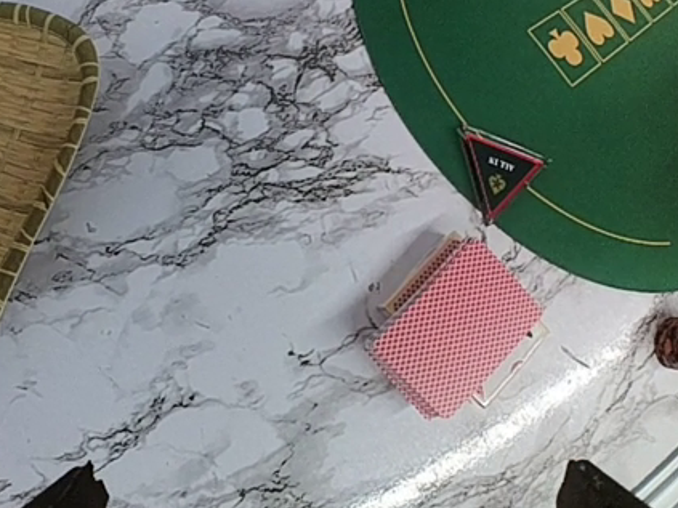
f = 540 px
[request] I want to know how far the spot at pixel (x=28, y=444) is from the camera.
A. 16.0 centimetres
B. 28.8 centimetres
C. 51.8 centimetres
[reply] B
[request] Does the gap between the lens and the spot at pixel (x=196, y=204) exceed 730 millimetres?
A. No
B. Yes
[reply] A
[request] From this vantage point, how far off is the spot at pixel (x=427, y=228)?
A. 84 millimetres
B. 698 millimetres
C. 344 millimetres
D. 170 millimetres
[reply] C
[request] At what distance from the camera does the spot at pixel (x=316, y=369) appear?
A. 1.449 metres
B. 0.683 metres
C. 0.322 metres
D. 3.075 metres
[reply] C
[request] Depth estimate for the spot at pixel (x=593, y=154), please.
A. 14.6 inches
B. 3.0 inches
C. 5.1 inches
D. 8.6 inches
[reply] A
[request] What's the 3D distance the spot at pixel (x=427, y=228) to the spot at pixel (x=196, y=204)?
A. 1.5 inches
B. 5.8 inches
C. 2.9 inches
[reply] B
